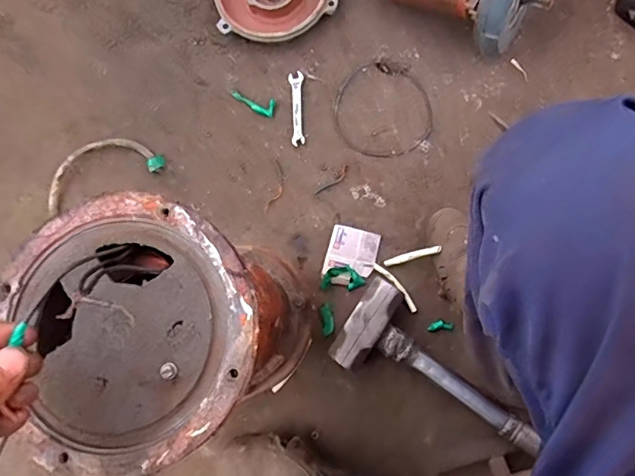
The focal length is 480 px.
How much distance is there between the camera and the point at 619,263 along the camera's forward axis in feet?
0.746

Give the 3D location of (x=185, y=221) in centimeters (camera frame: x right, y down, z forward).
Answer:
(-9.2, -1.2, 34.0)

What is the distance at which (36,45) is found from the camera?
0.770 m

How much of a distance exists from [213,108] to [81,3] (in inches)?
11.00

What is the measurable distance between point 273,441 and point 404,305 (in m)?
0.250

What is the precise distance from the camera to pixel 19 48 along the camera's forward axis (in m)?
0.770

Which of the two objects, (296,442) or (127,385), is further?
(296,442)

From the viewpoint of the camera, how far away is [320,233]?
0.706 meters

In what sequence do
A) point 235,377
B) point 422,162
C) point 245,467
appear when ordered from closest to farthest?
point 235,377 < point 245,467 < point 422,162

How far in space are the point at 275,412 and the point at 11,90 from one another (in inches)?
25.02

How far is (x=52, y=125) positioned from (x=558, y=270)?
0.768m

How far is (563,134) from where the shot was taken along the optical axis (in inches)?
9.84

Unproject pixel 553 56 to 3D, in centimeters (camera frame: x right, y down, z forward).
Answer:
(35.8, -27.6, 69.1)

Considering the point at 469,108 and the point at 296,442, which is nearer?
the point at 296,442

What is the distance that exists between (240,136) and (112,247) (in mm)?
428

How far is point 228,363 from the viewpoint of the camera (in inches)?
12.78

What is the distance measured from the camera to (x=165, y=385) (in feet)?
1.076

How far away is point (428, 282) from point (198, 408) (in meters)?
0.432

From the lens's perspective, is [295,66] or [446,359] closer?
[446,359]

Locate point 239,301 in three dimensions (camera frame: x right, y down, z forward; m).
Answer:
(-0.052, 0.043, 0.330)

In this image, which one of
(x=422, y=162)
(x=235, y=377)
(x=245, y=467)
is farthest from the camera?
(x=422, y=162)

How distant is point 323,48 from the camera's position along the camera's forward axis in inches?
29.47

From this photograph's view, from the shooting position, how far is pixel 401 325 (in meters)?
0.669
